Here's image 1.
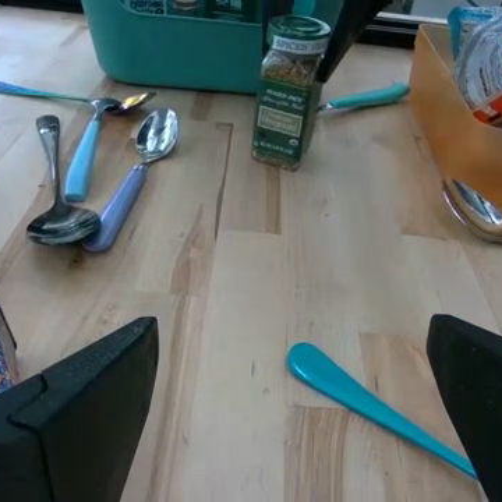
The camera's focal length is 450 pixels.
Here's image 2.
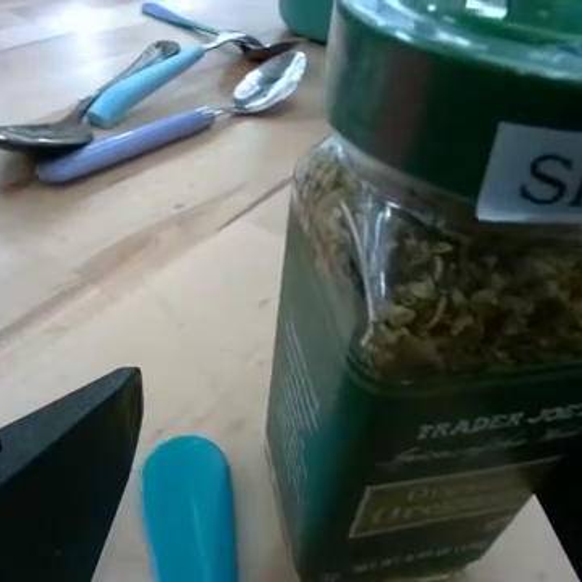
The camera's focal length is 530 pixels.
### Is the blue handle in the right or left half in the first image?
left

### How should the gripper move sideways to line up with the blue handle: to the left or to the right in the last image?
left

